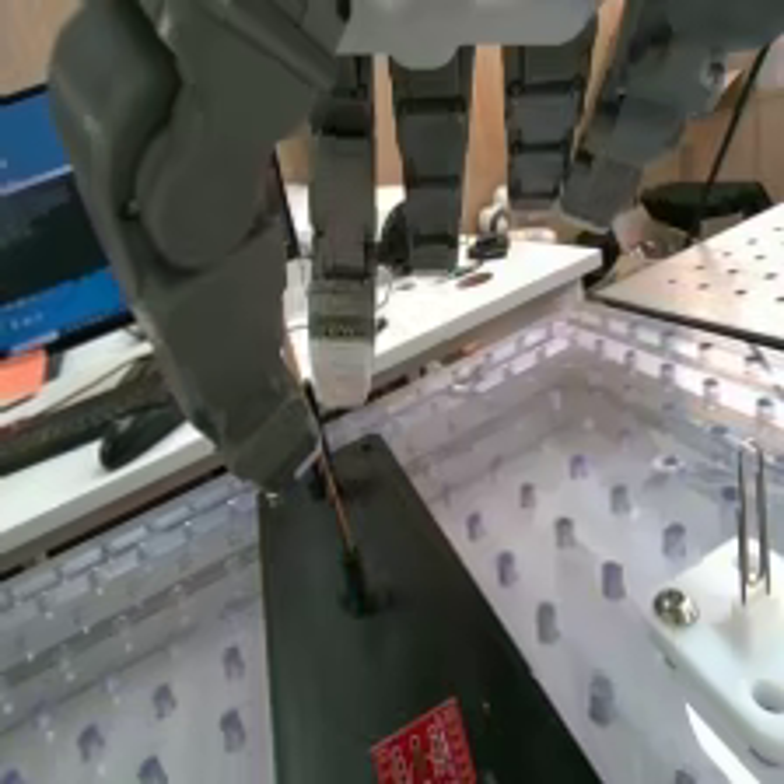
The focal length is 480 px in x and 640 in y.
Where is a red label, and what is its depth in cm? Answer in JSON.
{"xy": [425, 750], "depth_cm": 9.9}
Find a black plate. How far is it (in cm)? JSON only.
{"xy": [418, 631], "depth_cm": 14.7}
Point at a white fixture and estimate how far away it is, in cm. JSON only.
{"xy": [747, 631], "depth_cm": 11.7}
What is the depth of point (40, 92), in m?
0.805
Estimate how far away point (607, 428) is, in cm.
22.0
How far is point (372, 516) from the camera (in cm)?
20.3
